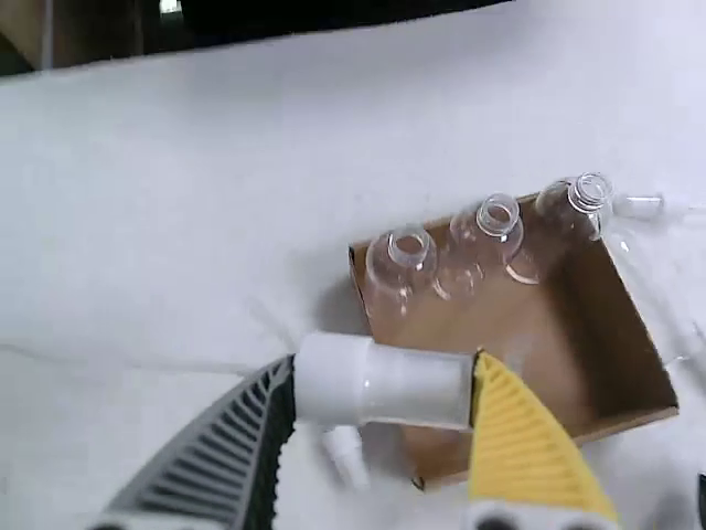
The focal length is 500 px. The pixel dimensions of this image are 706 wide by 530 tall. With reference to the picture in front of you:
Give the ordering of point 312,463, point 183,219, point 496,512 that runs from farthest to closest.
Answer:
point 183,219 → point 312,463 → point 496,512

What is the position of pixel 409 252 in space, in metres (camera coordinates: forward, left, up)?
(0.300, -0.034, 0.008)

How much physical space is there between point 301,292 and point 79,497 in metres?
0.19

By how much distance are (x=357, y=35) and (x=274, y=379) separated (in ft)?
1.30

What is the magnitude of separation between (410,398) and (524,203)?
249 millimetres

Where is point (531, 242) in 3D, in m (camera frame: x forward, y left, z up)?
(0.356, -0.127, 0.017)

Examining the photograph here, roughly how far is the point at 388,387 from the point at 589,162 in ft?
1.10

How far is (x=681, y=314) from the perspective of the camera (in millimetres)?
341

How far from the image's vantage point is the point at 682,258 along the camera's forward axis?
1.161ft

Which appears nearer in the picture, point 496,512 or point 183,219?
point 496,512

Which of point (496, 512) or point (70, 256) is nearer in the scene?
point (496, 512)

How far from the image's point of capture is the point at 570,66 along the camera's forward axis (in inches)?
16.31

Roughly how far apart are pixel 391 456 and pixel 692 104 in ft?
1.19

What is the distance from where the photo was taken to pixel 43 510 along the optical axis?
30.5 centimetres

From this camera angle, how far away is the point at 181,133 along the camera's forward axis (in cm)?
40.3

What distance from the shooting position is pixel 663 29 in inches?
16.72

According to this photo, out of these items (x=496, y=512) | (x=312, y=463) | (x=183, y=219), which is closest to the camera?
(x=496, y=512)

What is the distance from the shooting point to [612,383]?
1.060 ft

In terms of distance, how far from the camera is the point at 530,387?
0.33 metres

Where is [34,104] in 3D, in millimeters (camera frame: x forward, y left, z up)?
(419, 268, 136)

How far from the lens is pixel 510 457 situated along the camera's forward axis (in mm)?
89

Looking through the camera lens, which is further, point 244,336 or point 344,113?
point 344,113

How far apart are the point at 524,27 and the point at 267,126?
238 mm
